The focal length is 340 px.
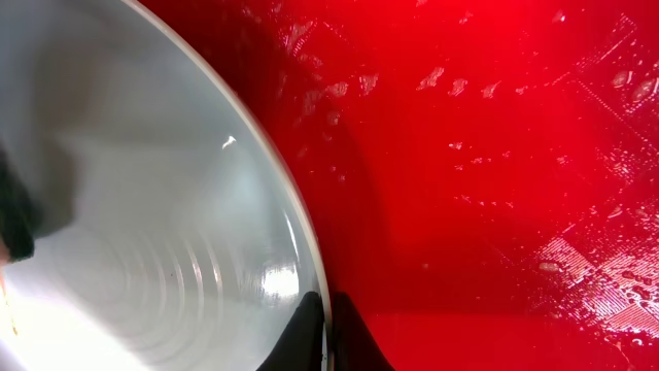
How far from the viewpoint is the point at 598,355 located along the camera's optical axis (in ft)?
0.28

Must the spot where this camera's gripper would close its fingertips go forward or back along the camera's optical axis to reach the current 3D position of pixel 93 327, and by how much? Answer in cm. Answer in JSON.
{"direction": "forward", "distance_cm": 2.1}

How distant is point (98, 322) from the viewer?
0.12 metres

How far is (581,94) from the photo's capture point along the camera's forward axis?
0.07 m

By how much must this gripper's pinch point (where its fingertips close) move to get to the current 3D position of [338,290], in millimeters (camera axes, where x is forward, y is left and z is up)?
(4, -4, 4)

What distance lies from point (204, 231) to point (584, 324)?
0.10 m

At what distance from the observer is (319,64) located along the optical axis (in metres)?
0.08

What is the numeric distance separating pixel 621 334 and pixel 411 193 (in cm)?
6.2

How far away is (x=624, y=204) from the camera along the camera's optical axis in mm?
73

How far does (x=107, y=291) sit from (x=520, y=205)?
12.8cm

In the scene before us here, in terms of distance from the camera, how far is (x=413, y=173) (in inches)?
3.26

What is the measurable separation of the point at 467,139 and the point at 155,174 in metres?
0.08

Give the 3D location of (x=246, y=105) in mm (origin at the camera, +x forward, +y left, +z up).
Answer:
(87, 21, 20)

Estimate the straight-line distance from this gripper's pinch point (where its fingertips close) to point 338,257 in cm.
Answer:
1.5

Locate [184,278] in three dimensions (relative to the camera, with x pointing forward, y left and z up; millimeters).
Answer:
(102, 44, -29)

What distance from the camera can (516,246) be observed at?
0.269 feet

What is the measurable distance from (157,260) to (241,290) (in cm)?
2.9

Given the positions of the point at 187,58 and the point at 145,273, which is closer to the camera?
the point at 187,58

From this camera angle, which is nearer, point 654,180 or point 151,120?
point 654,180

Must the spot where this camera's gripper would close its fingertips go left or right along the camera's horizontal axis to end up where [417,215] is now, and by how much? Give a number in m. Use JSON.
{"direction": "right", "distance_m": 0.024}

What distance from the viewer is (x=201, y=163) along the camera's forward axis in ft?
0.30

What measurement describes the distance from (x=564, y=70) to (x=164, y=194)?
10.4cm

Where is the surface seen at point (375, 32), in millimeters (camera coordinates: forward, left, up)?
(75, -11, 34)

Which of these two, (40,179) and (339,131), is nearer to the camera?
(339,131)

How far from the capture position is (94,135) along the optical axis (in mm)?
97
